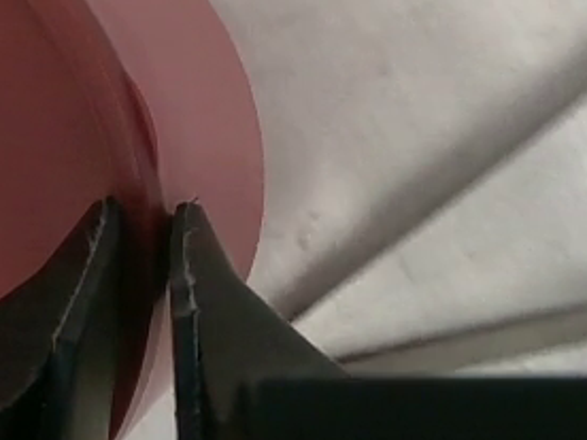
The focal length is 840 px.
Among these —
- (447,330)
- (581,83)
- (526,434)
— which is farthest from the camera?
(447,330)

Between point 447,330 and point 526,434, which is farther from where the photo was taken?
point 447,330

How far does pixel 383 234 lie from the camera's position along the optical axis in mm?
257

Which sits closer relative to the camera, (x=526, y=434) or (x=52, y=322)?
(x=526, y=434)

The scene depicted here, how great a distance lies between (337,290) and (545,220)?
64mm

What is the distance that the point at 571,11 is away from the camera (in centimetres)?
23.3

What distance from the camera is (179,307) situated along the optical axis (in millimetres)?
97

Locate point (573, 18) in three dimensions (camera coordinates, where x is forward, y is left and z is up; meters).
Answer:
(0.234, -0.076, 0.056)

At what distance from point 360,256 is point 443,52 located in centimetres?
6.6

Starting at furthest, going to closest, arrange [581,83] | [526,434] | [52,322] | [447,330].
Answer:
[447,330], [581,83], [52,322], [526,434]

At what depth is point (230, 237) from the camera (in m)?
0.18

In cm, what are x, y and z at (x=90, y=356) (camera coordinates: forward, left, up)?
(9.9, 2.4, -1.6)

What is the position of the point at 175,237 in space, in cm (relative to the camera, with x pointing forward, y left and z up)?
(12.6, 1.8, -0.2)

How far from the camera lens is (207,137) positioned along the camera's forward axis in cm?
16.4

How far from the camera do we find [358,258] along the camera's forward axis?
0.26 metres

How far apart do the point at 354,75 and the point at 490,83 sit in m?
0.04

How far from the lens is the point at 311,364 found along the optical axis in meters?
0.09

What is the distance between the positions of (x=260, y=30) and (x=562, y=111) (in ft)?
0.29

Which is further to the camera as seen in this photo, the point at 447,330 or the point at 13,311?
the point at 447,330

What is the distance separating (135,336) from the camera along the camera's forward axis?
141mm

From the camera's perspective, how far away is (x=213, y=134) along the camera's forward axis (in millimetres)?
168

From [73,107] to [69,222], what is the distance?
2.2cm
